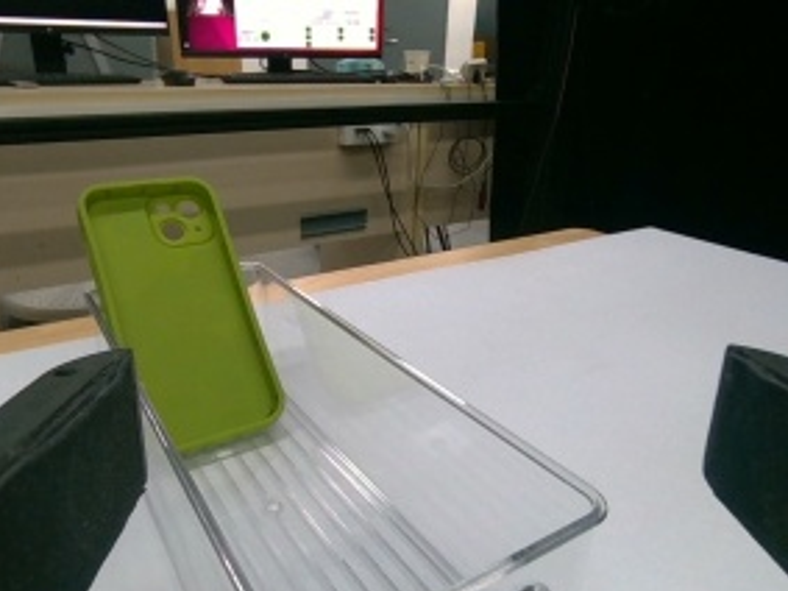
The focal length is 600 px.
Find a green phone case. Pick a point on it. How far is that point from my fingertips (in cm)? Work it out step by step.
Where the fingertips would meet: at (413, 368), depth ≈ 11.2 cm
Green phone case: at (174, 296), depth ≈ 32.5 cm
Ahead = object depth − fingertip depth = 32.5 − 11.2 = 21.3 cm
Right of the fingertips ≈ -10.9 cm
Down from the fingertips ≈ -2.6 cm
Distance = √(ahead² + right² + down²) = √(21.3² + (-10.9)² + (-2.6)²) = 24.1 cm
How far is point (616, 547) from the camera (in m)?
0.251
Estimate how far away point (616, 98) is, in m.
1.513
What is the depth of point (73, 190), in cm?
134.7
